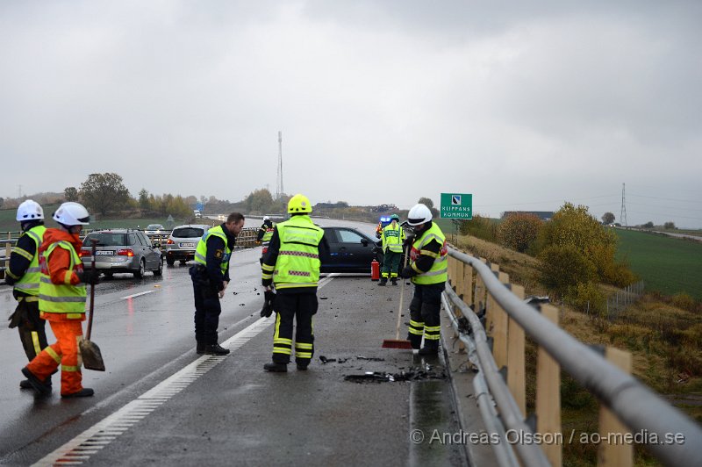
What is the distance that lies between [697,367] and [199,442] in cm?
5246

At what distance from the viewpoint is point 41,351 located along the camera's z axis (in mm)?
8523

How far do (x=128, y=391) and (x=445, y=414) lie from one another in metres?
3.19

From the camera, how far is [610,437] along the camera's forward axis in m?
2.67

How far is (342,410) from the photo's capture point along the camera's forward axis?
24.0ft

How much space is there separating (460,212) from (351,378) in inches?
1388

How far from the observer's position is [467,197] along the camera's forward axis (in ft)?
143

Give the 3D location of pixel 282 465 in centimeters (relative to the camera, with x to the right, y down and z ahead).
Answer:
(-45, 152, 557)

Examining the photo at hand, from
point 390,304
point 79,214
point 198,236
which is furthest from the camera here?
point 198,236

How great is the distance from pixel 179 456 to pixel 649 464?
24.7 metres

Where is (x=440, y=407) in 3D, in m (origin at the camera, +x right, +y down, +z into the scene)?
(0.76, 1.49, 7.31)

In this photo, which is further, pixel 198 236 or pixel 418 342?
pixel 198 236

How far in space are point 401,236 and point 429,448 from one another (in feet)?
55.2

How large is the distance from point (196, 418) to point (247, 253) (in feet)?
133

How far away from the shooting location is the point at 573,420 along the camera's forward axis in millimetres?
28562

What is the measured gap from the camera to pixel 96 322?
14672 mm

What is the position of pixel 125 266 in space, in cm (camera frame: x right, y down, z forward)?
(-706, 103, 2662)

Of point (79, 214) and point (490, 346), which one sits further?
point (79, 214)

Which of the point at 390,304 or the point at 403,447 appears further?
the point at 390,304

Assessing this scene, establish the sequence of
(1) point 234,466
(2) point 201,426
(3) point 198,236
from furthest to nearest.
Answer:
1. (3) point 198,236
2. (2) point 201,426
3. (1) point 234,466

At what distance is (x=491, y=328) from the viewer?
24.8ft

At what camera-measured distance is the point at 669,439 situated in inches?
72.3

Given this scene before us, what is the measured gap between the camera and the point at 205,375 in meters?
9.06
